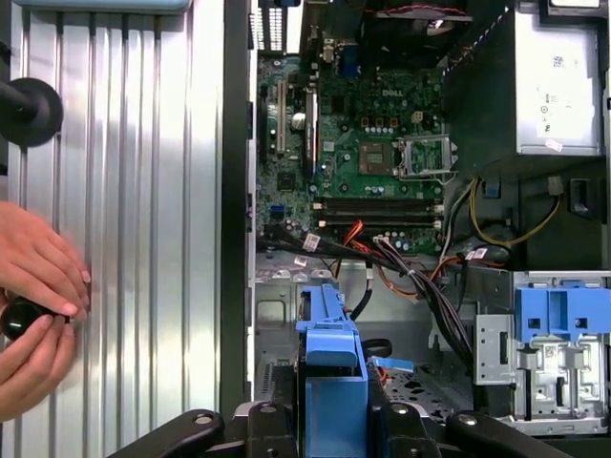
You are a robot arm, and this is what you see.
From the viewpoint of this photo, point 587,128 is 346 mm away.
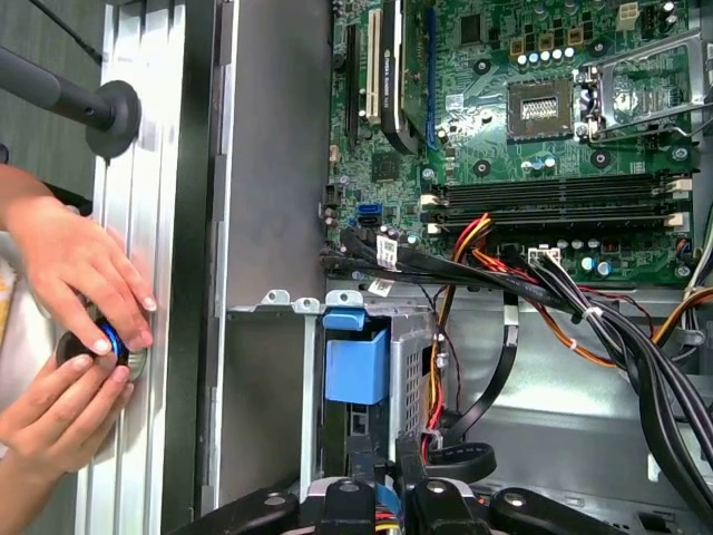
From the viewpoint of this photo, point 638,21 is 276 mm away.
